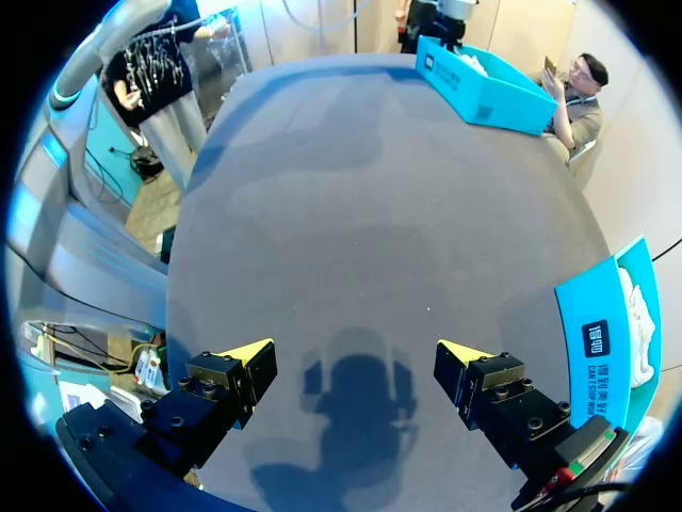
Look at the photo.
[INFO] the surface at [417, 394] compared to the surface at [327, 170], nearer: The surface at [417, 394]
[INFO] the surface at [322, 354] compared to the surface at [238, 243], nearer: The surface at [322, 354]
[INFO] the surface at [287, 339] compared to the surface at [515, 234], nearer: The surface at [287, 339]
